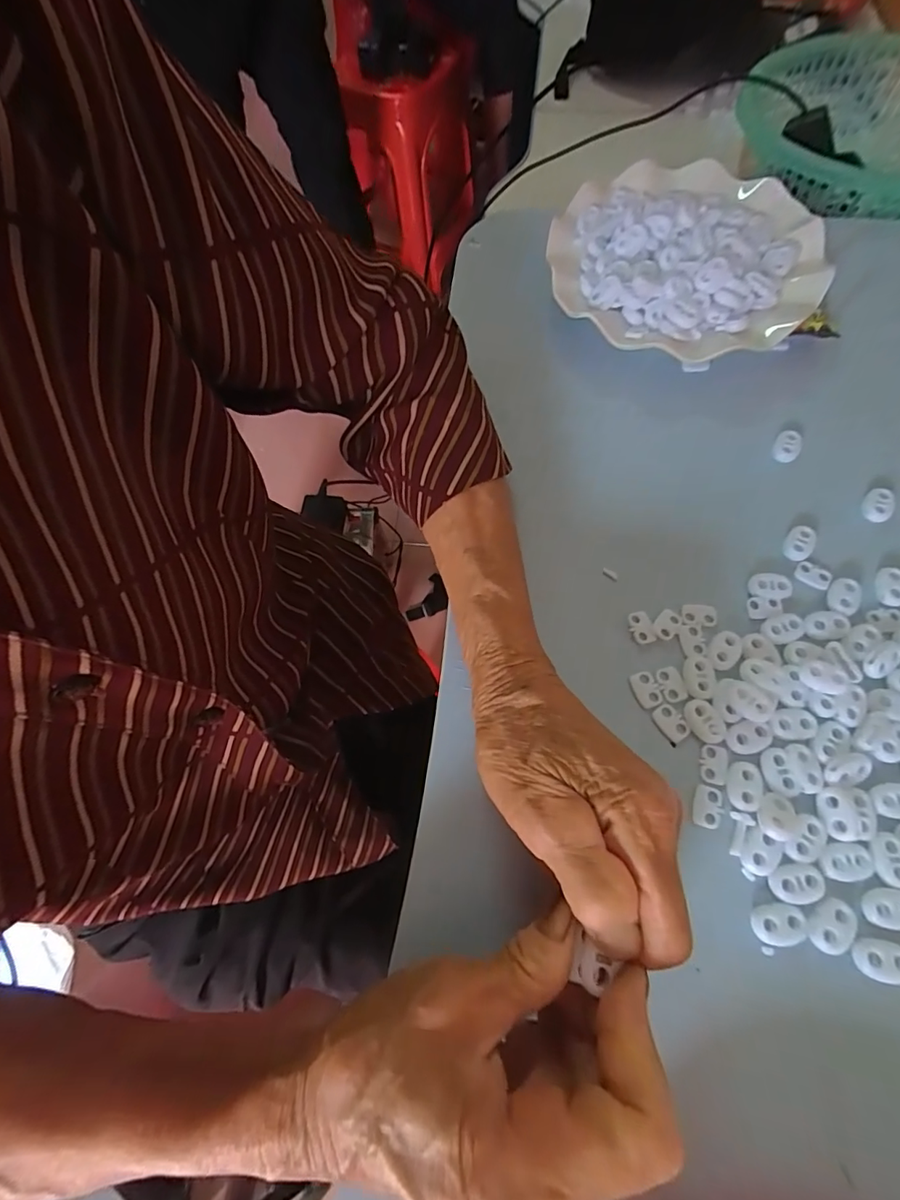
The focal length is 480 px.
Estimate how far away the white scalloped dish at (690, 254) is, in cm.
33.4
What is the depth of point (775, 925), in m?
0.203
